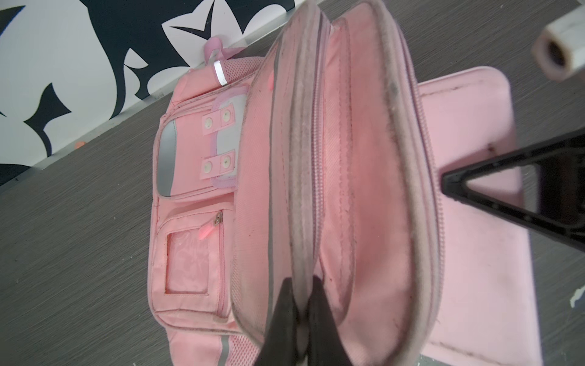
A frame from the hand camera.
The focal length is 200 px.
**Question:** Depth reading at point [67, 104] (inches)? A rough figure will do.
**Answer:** Somewhere near 15in.

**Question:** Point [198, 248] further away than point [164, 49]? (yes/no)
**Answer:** no

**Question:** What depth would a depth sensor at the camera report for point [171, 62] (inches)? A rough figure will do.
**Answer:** It's roughly 16in from the lens.

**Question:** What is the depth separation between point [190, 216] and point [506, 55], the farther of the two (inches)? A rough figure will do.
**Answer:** 3in farther.

